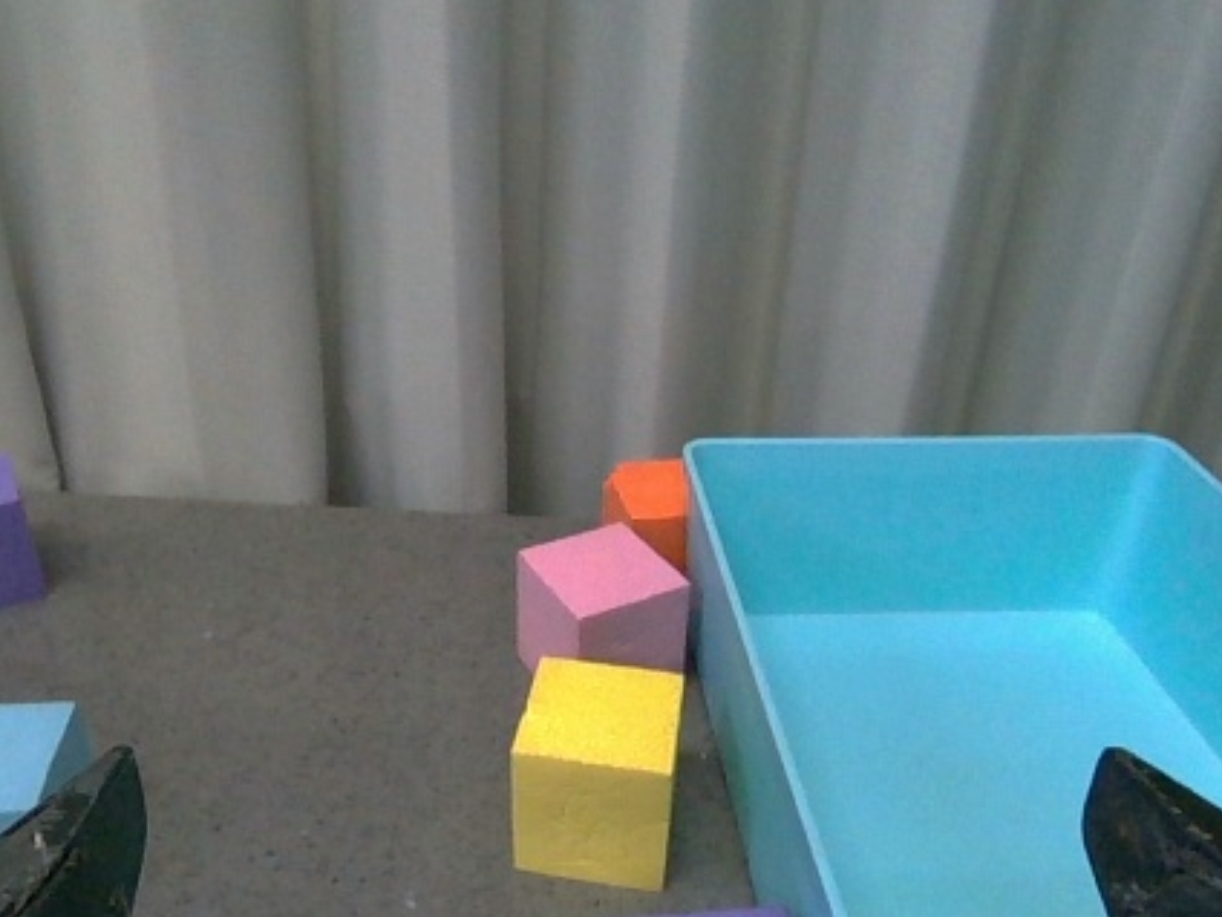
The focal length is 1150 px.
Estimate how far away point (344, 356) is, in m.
0.693
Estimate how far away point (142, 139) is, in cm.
59.7
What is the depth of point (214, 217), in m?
0.613
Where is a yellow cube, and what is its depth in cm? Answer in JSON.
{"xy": [595, 739], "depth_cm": 42.3}
